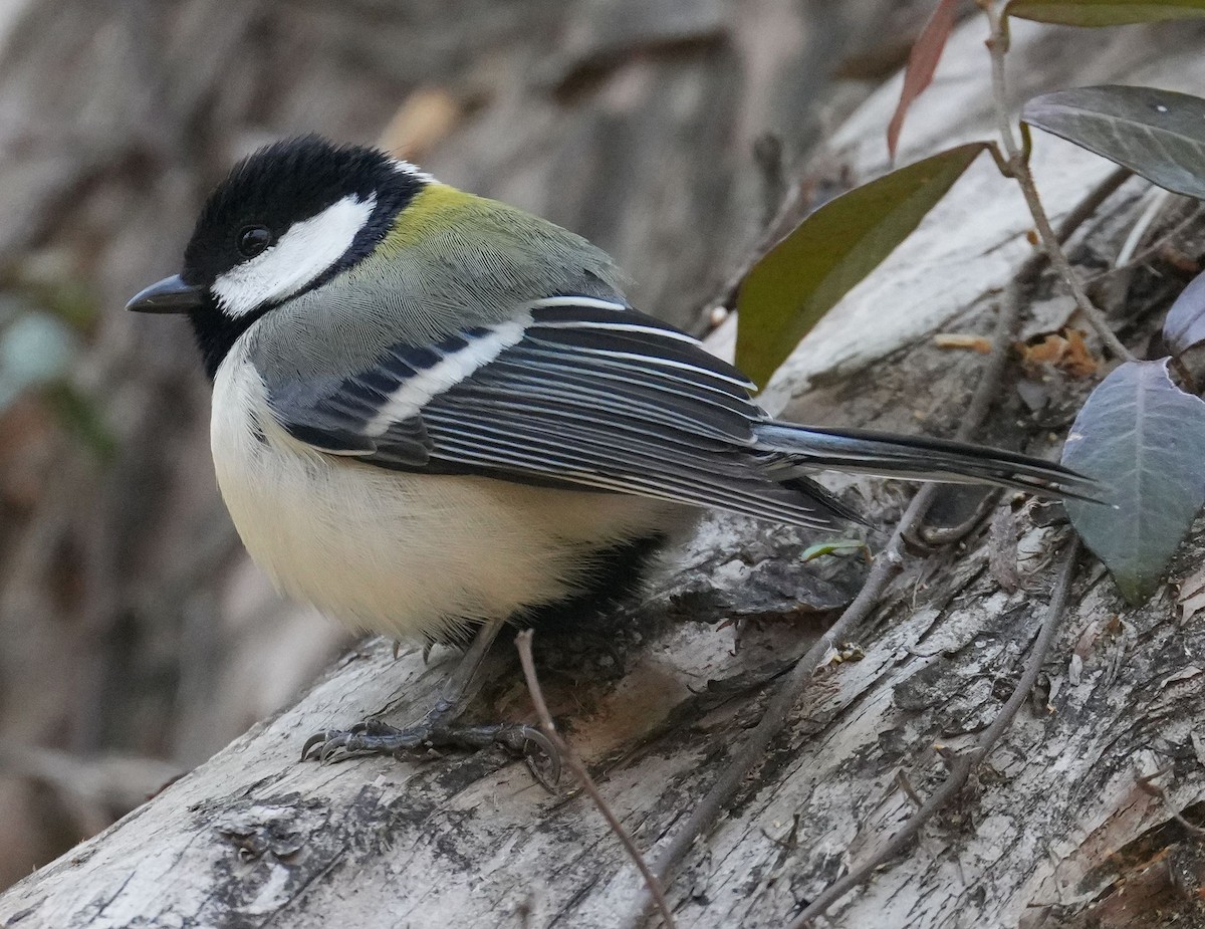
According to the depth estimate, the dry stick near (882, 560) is 24.9 cm from the camera.
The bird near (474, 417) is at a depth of 24.1 cm.
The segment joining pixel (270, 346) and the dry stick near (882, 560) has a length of 9.0 cm.
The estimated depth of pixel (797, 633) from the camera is 24.9 cm.
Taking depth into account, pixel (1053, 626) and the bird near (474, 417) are 7.9 cm apart.
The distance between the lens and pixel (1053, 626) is 22.9 cm.
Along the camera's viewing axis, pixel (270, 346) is 25.7 cm out.
